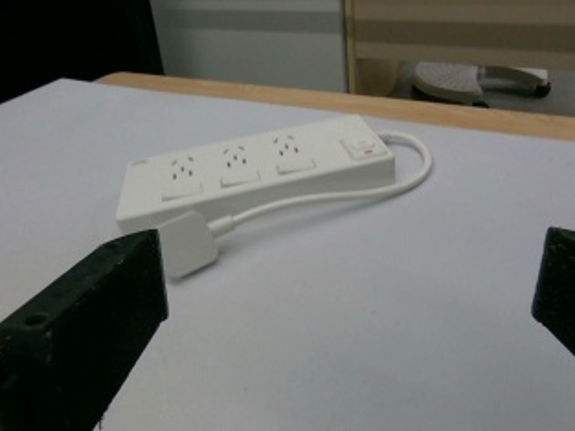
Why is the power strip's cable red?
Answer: The cable is actually white, not red.
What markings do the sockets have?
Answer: Each socket has a cluster of small dark slots.
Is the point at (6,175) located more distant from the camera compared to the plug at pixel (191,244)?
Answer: Yes.
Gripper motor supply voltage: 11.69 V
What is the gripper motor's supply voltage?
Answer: The gripper motor's supply voltage is 11.69 V.
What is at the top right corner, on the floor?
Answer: A chair base
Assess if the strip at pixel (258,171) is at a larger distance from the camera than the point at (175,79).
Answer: No.
